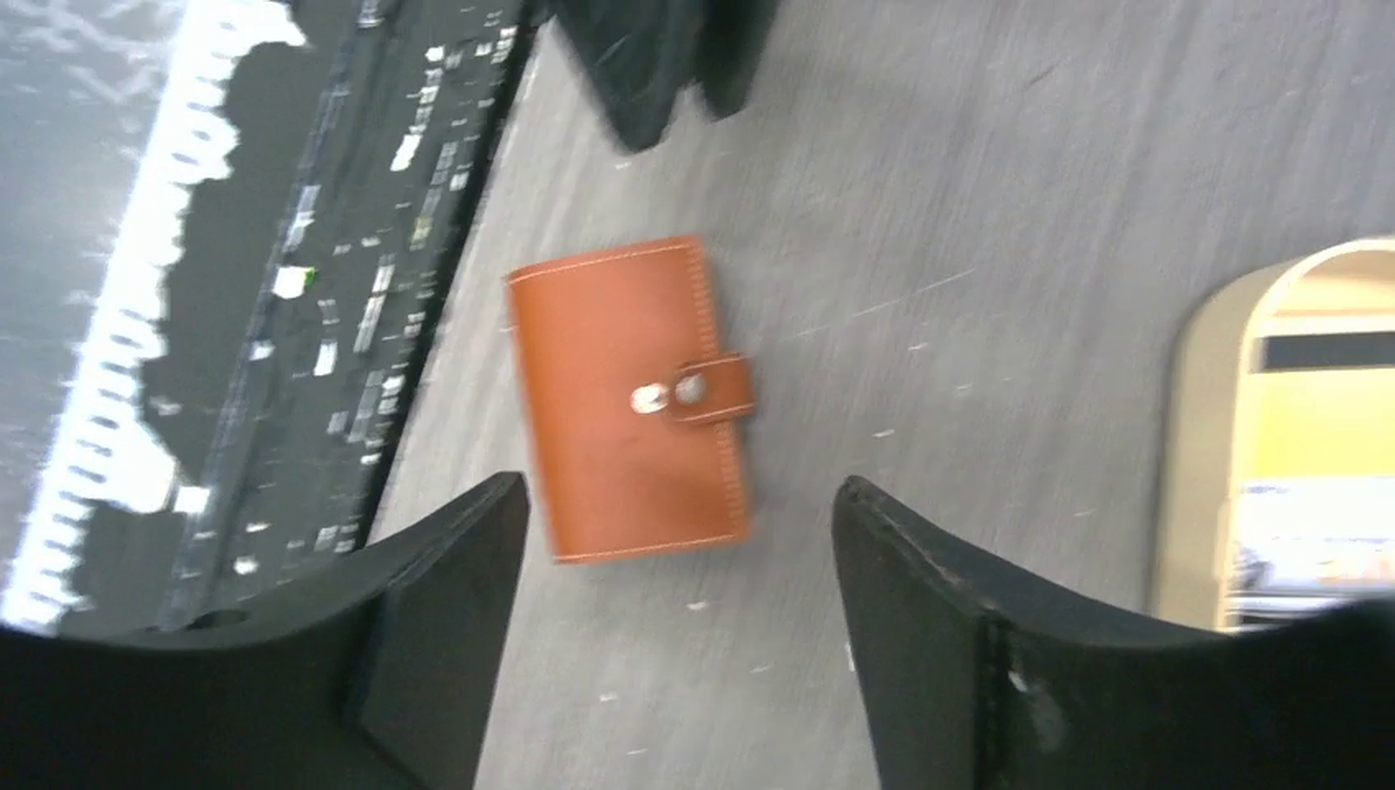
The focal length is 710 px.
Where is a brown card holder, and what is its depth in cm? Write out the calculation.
Location: (637, 390)
Edges: (614, 250), (665, 550)
Size in the image = √((665 − 614)² + (550 − 250)²) = 304 px
Real size ≈ 10.2 cm
Distance from the camera = focal length × real size / size in the image = 710 × 10.2 / 304 = 23.8 cm
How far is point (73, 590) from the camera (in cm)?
28.2
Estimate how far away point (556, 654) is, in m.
0.272
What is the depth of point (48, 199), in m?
0.284
